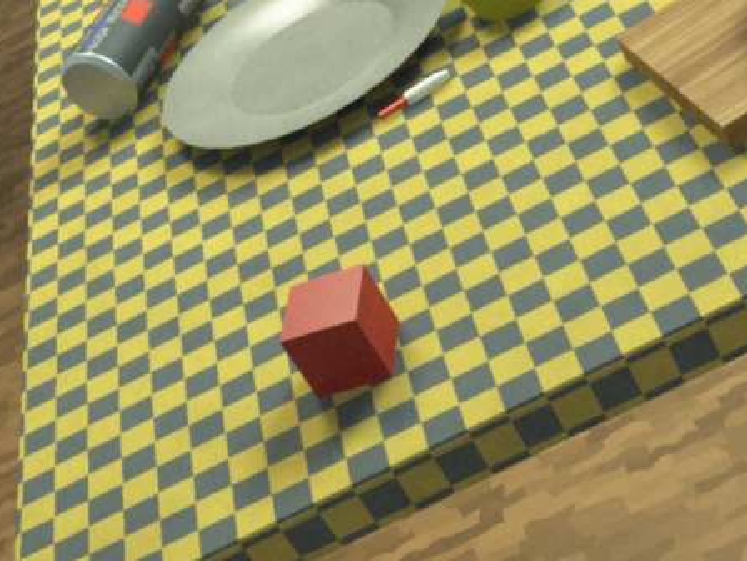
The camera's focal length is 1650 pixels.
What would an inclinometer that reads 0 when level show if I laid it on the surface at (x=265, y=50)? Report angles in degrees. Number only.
1

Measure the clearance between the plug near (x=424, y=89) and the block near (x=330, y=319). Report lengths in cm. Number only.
17.2

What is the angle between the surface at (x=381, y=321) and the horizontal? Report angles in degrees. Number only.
90

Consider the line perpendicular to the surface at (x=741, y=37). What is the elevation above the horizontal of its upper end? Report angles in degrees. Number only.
90

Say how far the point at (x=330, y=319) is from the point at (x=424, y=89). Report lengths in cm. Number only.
22.0

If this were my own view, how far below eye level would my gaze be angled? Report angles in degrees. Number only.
34

